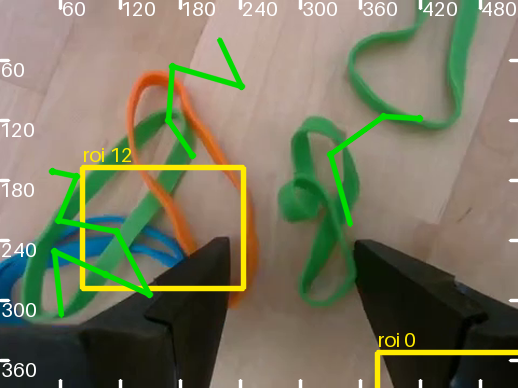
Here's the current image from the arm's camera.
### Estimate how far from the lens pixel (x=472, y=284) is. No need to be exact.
10 cm

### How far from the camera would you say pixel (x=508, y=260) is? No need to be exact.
10 cm

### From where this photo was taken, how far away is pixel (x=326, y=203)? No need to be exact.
10 cm

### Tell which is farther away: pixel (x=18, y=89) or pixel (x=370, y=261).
pixel (x=18, y=89)

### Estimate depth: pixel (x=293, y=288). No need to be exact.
11 cm

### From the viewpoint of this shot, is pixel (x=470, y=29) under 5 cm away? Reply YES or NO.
NO

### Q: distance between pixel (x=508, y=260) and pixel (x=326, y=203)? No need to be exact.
6 cm

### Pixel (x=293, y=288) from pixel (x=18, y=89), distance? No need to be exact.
12 cm

